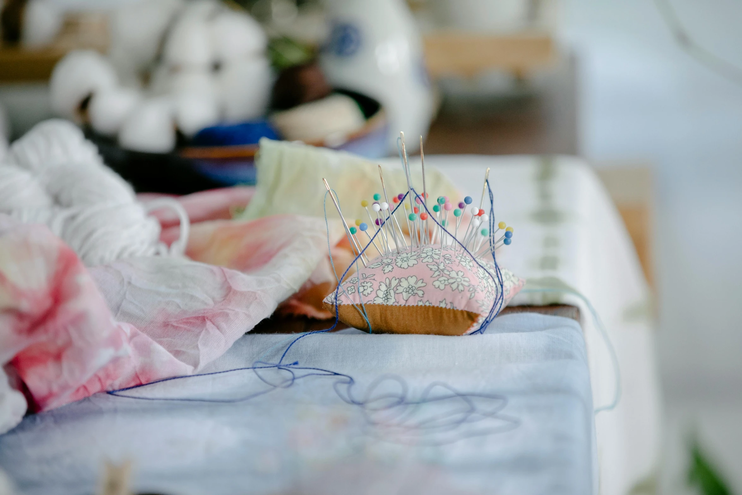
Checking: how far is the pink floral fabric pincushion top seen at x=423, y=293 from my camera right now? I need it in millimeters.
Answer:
about 506 mm
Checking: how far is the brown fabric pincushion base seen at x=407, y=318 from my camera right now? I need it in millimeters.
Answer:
about 516 mm
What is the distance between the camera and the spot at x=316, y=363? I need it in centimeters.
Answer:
about 51.3 cm
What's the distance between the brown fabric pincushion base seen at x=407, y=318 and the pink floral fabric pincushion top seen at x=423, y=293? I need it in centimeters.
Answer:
about 1.8 cm
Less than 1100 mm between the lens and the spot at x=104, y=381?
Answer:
yes
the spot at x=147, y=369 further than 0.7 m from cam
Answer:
no
